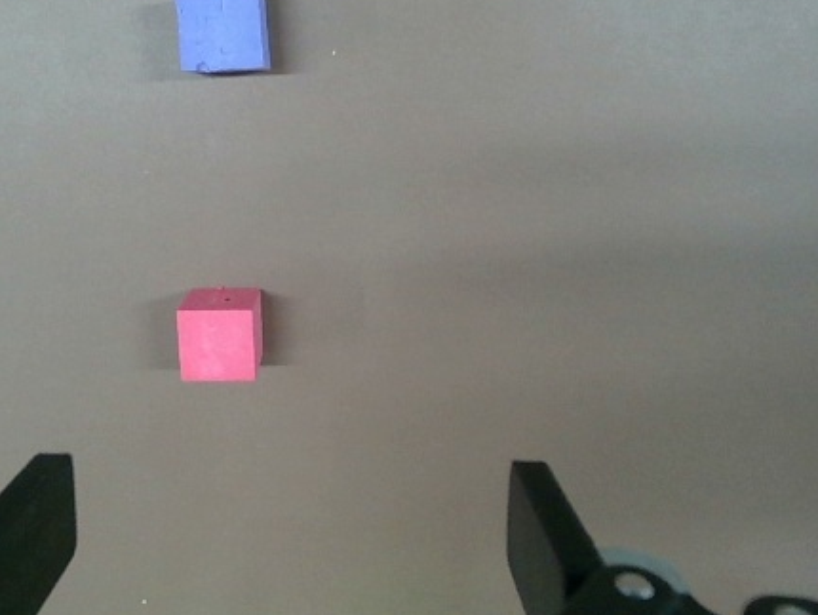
[request] Camera-to-pinkish-red cube @ (221,336) range?
(A) 581 mm
(B) 328 mm
[reply] (A) 581 mm
[request] In the image, to point at the purple-blue cube @ (223,31), up or down for the end effector?
(A) down
(B) up
[reply] (B) up
[request] Please estimate how far the purple-blue cube @ (223,31) lies ahead of the gripper tips along its pointing axis.
(A) 970 mm
(B) 1527 mm
(C) 616 mm
(D) 391 mm
[reply] (D) 391 mm
[request] Left of the end effector or right of it, where's the pinkish-red cube @ (221,336)?
(A) left
(B) right
[reply] (A) left
